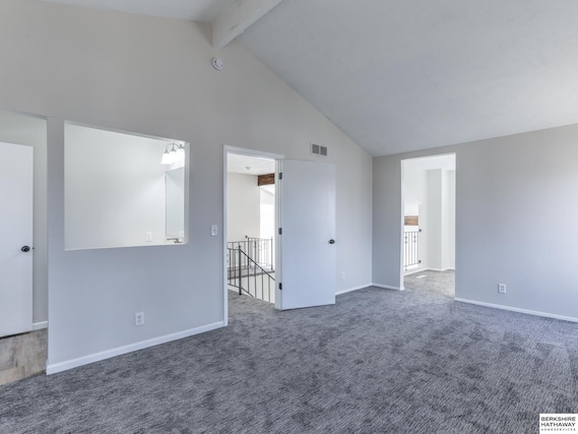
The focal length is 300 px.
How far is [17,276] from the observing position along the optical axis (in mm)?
3430

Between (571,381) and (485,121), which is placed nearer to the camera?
(571,381)

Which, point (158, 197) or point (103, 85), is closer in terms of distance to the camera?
point (103, 85)

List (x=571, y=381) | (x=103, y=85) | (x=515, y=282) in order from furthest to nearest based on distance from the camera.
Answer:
(x=515, y=282)
(x=103, y=85)
(x=571, y=381)

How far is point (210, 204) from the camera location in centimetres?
356

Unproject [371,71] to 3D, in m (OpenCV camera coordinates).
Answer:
(1.01, -1.78, 3.71)

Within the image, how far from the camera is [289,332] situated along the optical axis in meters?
3.46

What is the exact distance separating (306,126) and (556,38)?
9.51 ft

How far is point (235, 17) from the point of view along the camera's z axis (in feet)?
10.4

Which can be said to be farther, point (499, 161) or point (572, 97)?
point (499, 161)

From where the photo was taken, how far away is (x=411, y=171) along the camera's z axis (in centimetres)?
719

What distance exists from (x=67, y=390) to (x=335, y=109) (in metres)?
4.48

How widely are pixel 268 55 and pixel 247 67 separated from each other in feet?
1.05

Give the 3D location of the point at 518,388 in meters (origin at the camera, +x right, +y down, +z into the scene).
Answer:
(1.74, 1.30, 2.28)

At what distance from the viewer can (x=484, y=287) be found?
4449mm

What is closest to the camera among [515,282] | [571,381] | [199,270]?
[571,381]

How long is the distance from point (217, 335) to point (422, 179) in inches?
250

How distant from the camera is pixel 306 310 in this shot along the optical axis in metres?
4.31

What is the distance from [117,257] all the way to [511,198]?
4947 mm

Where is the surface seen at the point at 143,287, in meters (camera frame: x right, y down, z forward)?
(-1.48, 0.72, 3.11)

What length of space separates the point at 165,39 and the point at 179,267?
2.45m

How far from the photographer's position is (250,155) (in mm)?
4066

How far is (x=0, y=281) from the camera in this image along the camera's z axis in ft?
10.9
